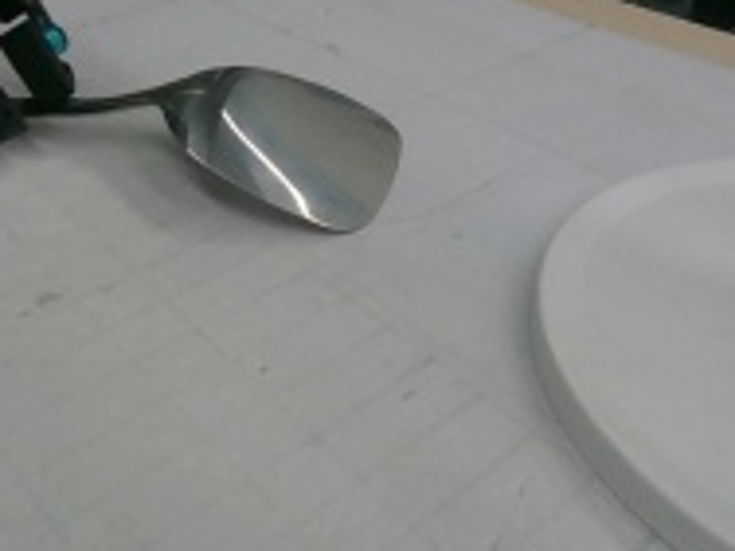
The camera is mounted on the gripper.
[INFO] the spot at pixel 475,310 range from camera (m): 0.286
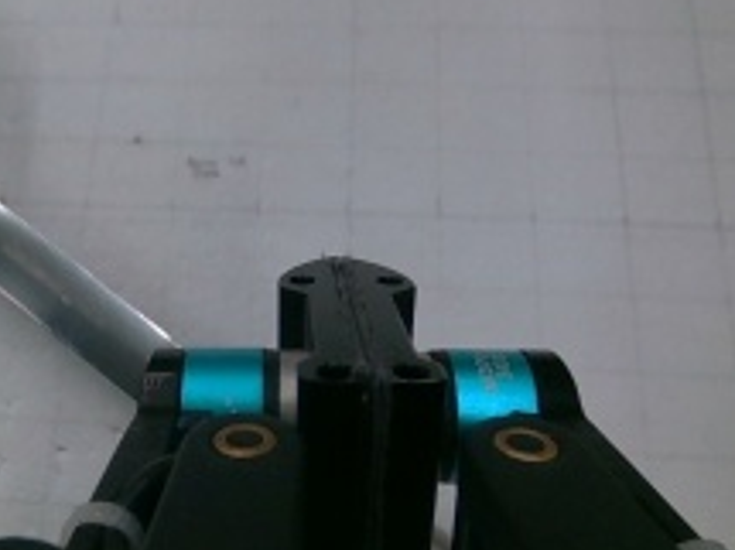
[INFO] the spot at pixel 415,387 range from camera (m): 0.072
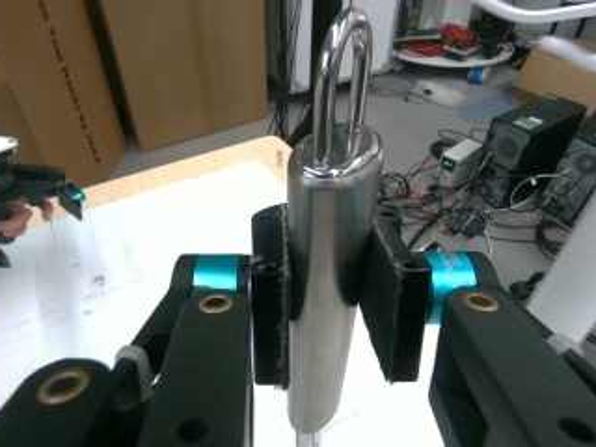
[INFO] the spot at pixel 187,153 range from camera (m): 2.018
